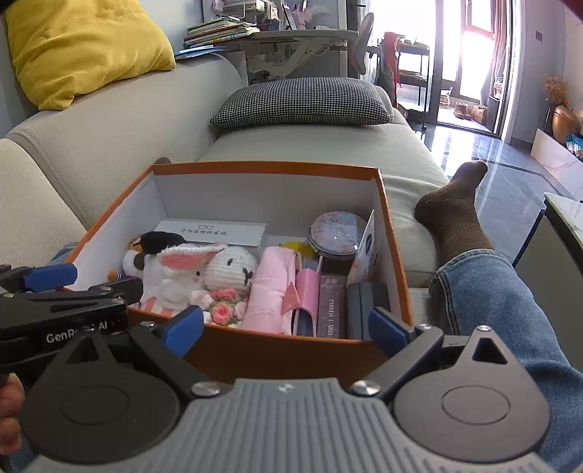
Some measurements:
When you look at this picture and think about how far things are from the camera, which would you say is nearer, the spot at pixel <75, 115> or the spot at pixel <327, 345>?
The spot at pixel <327, 345>
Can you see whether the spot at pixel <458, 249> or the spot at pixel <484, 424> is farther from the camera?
The spot at pixel <458, 249>
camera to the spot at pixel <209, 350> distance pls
14.2 cm
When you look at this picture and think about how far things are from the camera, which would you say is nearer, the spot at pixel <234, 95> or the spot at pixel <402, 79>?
The spot at pixel <234, 95>
